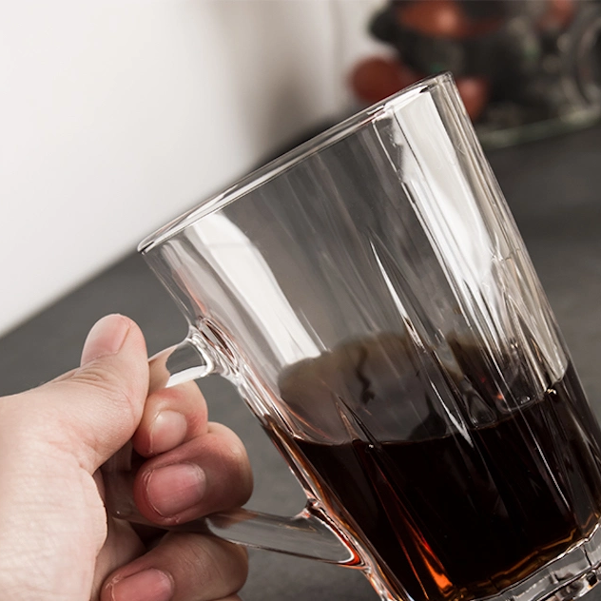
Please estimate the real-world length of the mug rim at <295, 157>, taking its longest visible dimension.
7 centimetres

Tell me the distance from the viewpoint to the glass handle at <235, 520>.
35 centimetres

